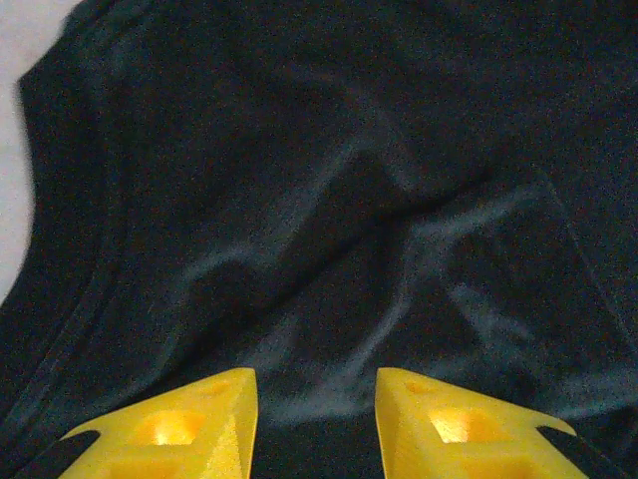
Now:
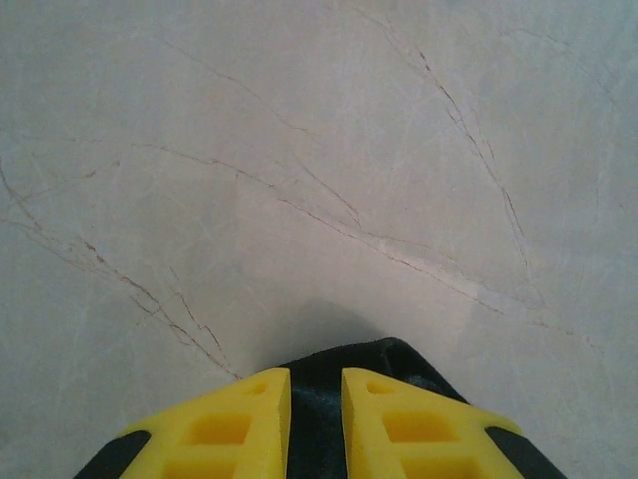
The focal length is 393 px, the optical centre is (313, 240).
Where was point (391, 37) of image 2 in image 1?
out of view
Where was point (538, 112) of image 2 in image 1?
out of view
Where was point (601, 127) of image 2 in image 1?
out of view
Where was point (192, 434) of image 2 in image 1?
on the gripper
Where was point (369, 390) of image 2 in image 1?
on the gripper
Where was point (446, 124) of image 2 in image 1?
out of view
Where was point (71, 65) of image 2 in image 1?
out of view
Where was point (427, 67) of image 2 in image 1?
out of view
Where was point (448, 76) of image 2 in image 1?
out of view
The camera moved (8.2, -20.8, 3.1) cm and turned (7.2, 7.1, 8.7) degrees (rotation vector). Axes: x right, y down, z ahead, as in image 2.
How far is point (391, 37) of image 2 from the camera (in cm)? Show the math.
In image 1: out of view, so can't triangulate
Depth by eye: about 12.5 cm
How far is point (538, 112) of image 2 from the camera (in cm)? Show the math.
In image 1: out of view, so can't triangulate
Depth by eye: about 14.4 cm
